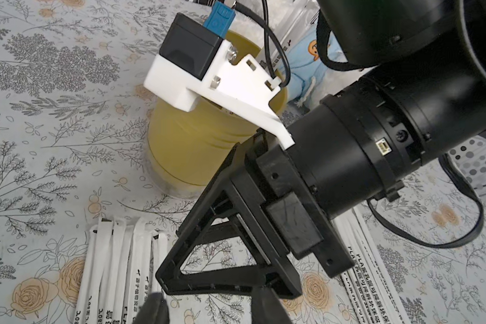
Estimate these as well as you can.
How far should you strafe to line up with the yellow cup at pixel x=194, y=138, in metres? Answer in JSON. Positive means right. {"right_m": -0.011}
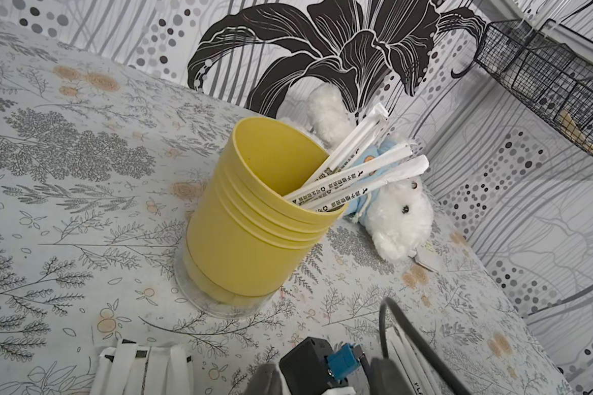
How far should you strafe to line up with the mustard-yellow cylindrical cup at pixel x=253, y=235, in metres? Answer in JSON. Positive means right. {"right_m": -0.054}
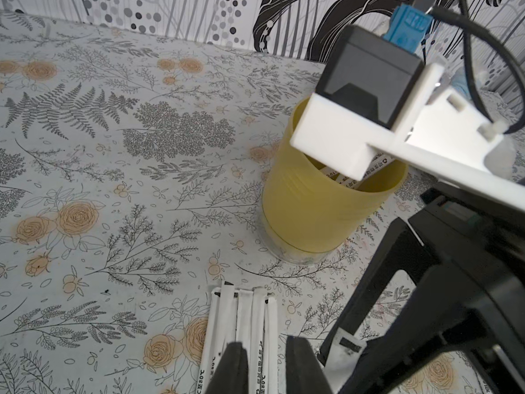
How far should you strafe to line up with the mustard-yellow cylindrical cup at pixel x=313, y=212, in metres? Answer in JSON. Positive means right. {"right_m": 0.045}
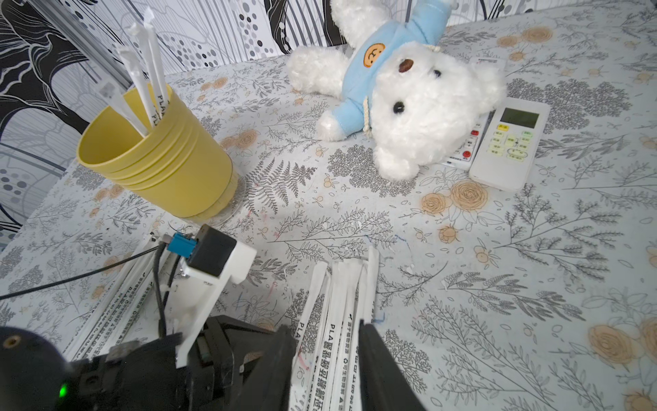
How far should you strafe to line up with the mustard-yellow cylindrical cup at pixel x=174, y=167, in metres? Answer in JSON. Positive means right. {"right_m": -0.167}
